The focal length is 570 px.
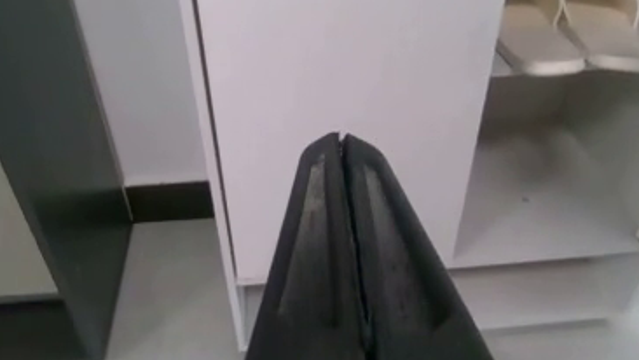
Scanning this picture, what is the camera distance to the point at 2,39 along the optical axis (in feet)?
1.500

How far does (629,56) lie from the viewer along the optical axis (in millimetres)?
515

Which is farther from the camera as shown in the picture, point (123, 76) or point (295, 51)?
point (123, 76)

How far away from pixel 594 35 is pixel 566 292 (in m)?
0.295

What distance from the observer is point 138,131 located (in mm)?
745

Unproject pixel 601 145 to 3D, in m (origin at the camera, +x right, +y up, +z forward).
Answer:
(0.334, 0.040, 0.686)

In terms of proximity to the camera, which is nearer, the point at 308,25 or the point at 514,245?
the point at 308,25

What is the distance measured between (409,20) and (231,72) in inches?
5.54

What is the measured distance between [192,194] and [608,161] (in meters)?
0.536

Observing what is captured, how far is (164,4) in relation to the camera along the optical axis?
25.37 inches

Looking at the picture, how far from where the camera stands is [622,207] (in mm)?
649

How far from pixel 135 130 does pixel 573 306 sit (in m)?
0.581

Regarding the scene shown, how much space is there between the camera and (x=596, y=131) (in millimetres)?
693

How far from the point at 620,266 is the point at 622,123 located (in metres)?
0.160

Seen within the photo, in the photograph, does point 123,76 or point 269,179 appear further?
point 123,76

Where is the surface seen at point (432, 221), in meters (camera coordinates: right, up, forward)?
(0.109, -0.040, 0.558)

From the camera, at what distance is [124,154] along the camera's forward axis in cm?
76.4

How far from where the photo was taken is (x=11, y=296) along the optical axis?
1.819 ft

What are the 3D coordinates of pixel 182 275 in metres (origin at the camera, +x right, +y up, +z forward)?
(-0.181, -0.126, 0.745)

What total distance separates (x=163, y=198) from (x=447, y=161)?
44.7 cm

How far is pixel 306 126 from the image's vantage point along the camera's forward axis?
0.477 meters
